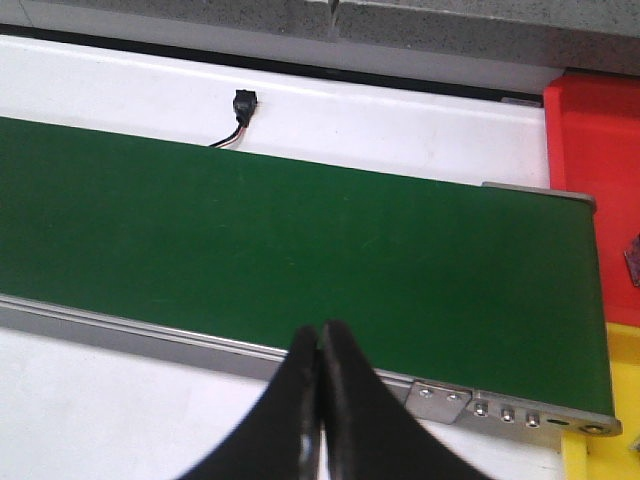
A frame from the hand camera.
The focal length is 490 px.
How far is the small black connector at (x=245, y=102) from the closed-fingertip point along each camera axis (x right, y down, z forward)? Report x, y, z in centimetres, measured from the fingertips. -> (-7.5, -15.8, 37.8)
